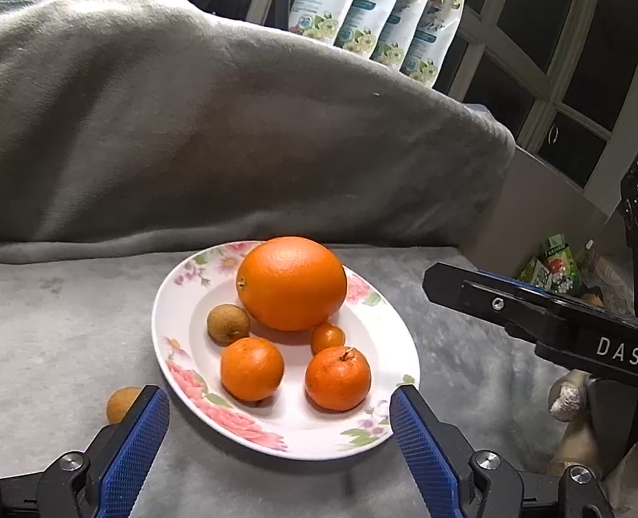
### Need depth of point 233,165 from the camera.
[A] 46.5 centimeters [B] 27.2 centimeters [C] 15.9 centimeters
B

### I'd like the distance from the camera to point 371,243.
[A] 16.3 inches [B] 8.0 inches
A

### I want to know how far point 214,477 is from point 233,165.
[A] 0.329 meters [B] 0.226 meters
B

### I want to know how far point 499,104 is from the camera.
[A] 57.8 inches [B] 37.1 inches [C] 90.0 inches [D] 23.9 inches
A

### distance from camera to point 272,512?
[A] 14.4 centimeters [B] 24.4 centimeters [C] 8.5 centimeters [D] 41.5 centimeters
A

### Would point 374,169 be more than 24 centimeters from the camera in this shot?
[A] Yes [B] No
A

